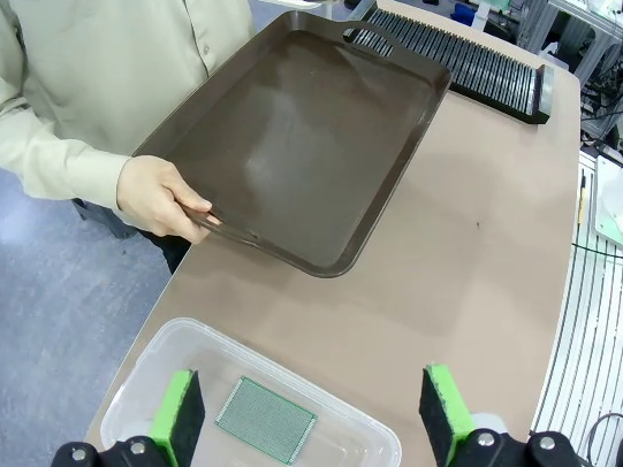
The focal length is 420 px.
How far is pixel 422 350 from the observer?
1.870ft

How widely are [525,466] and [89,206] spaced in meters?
1.649

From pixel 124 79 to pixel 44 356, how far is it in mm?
1373

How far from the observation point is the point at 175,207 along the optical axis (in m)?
0.422

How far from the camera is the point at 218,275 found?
0.616 metres

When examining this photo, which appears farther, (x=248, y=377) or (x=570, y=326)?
(x=570, y=326)

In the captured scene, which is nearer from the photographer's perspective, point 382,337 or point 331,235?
point 331,235

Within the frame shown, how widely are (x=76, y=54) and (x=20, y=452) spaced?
1.561 m

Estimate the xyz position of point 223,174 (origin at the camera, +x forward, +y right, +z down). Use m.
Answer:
(0.513, -0.110, -0.075)

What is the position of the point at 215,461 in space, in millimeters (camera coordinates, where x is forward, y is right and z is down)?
(495, -130, 308)

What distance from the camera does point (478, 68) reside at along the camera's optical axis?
81.3 cm

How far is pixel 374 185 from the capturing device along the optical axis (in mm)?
502

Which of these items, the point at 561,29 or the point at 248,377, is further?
the point at 561,29

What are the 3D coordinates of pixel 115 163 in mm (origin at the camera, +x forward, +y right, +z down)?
(423, -217, -79)

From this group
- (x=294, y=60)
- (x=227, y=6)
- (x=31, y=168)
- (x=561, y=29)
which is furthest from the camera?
(x=561, y=29)

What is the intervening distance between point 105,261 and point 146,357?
125.9cm

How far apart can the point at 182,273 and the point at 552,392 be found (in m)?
0.702

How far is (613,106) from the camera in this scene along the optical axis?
1.573 meters

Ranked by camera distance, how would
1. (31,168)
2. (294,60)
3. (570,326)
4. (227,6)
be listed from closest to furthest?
1. (31,168)
2. (227,6)
3. (294,60)
4. (570,326)

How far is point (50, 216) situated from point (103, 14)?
155.8cm

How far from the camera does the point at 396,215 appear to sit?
66.7 cm

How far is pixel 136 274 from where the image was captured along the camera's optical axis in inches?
60.15

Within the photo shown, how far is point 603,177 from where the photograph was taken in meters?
0.868
